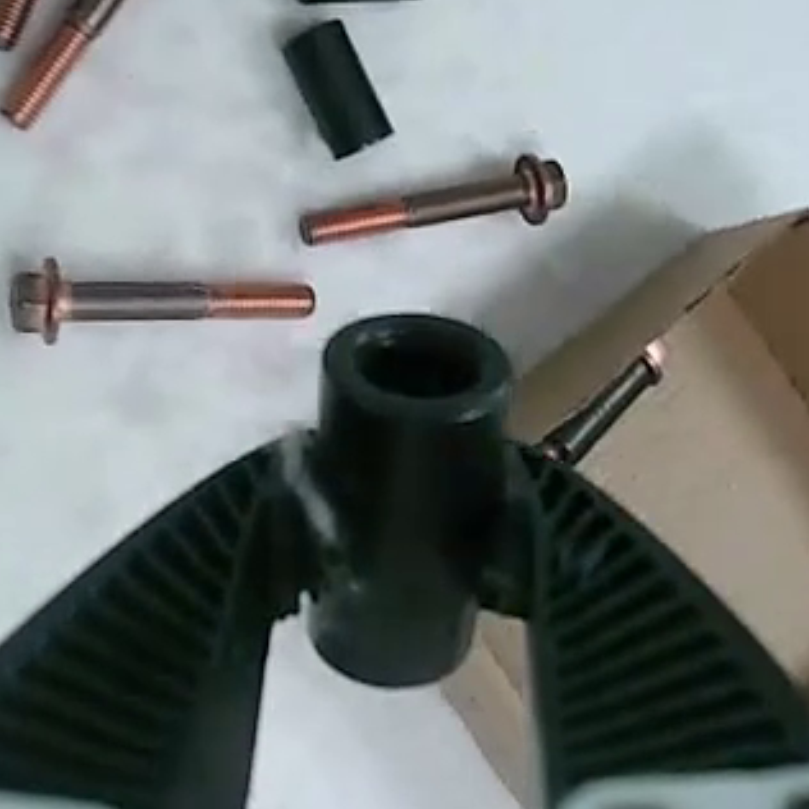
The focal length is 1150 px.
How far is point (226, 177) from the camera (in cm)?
30.0
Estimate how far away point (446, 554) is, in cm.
11.9
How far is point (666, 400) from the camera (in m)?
0.346
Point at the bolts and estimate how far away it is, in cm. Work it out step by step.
Pixel: (165, 300)
Endpoints: (11, 300), (313, 300)
Size in the image = 313 - 11 = 302 px
Real size ≈ 7.3 cm
Depth = focal length · real size / size in the image = 1150 · 7.3 / 302 = 27.8 cm
